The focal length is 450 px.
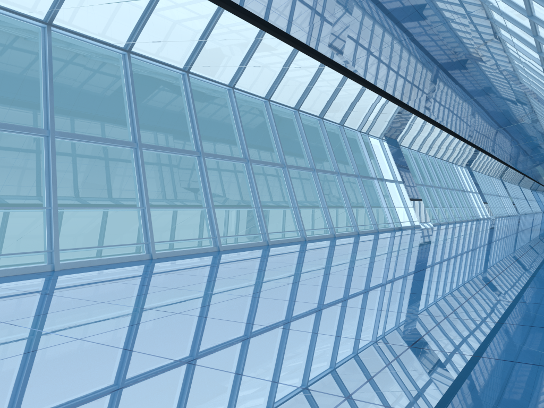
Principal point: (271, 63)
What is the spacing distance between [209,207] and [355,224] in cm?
808

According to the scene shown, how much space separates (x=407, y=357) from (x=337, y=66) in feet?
22.9

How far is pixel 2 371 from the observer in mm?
2508

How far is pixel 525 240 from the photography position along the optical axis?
12.0 m

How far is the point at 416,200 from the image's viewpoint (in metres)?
21.1

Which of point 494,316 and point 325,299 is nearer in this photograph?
point 494,316

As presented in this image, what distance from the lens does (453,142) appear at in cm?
1992

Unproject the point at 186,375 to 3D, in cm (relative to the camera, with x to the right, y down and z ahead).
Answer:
(-45, 166, 239)

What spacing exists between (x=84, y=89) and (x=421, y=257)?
5488 cm

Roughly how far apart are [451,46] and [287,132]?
112 feet

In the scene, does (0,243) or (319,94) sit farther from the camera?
(0,243)

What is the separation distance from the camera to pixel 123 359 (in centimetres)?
268

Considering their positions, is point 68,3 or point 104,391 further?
point 68,3

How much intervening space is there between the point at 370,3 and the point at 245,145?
23.9 feet

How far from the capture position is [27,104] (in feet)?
186

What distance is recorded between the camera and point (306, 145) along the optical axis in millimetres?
16448

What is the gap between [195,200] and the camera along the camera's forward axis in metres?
45.5

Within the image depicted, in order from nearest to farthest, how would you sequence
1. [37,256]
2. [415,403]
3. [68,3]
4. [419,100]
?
[415,403]
[68,3]
[419,100]
[37,256]

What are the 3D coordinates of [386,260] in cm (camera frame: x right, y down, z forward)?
(197, 339, 776)

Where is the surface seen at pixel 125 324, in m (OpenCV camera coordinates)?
(-1.15, 2.04, 3.53)

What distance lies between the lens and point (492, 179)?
172 ft

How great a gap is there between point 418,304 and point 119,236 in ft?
168

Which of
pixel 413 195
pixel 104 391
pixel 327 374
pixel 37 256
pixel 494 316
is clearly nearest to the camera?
pixel 104 391
